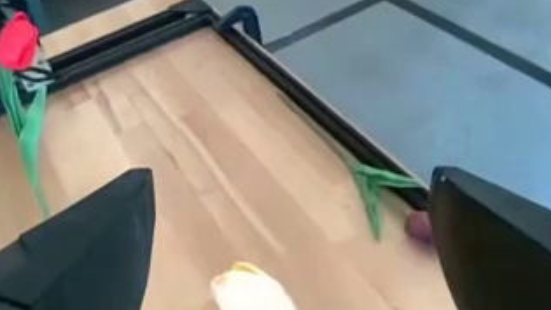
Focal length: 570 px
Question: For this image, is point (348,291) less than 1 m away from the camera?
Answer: Yep.

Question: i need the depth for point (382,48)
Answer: 232.6 cm.

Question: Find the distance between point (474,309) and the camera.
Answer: 9.6 cm.

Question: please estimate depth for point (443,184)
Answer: 10.5 cm.

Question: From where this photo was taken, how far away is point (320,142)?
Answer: 77.2 cm.

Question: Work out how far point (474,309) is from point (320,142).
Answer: 67.8 cm.

